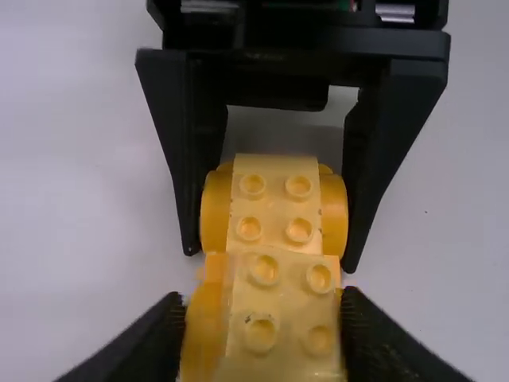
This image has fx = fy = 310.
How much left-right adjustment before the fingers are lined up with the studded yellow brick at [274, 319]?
3 mm to the right
